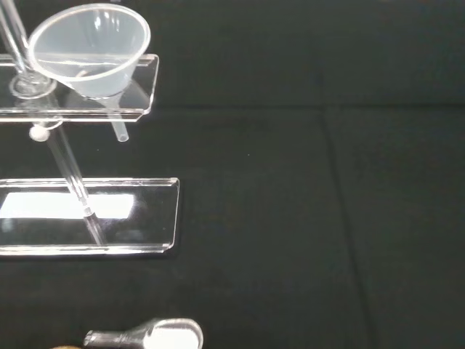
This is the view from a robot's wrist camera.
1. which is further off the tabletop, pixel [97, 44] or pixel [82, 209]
Pixel [97, 44].
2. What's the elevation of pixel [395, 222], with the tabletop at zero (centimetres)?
Approx. 0.0 cm.
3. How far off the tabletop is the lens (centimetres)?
Approx. 41.1 cm.
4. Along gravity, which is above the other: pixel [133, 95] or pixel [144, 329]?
Pixel [133, 95].
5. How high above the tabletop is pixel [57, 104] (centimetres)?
Approx. 18.3 cm.
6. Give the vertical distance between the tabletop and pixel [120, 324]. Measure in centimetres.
Approx. 0.0 cm.
